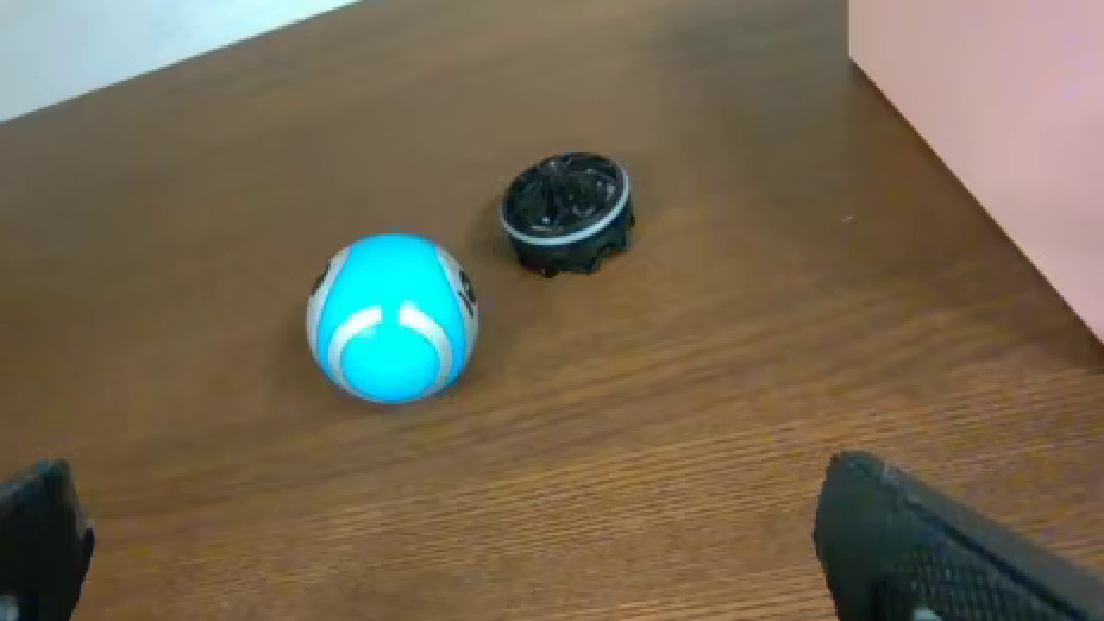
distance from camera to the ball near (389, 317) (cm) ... 25.0
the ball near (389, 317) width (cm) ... 5.8
